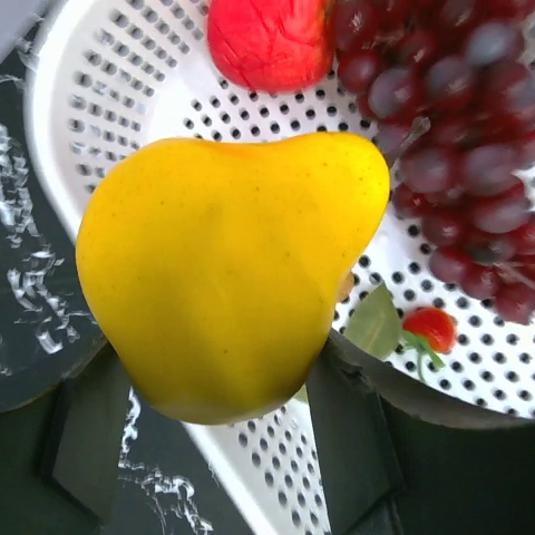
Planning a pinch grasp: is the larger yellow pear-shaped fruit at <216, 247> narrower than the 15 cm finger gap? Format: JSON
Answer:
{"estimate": true}
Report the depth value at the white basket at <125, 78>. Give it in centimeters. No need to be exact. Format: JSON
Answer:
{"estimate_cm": 25}
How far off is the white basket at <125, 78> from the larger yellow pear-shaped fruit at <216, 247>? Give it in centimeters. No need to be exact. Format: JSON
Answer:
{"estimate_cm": 20}
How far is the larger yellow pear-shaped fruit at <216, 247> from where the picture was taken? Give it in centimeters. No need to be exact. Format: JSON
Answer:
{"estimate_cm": 9}
